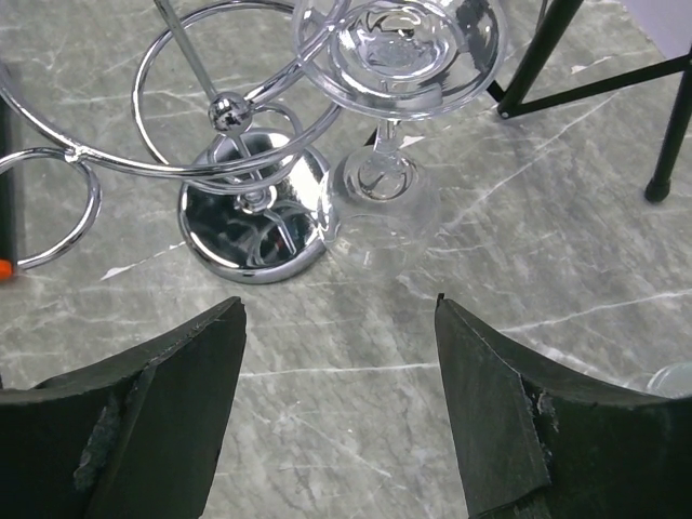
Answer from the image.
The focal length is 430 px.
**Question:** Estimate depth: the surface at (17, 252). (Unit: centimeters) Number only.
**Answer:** 38.7

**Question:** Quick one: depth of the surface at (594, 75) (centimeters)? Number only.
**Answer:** 43.4

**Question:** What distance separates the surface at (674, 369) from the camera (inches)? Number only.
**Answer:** 14.0

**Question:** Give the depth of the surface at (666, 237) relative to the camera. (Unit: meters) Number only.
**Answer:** 0.388

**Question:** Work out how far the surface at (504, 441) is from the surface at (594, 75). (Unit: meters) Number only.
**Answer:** 0.473

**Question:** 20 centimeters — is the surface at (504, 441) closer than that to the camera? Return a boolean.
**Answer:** true

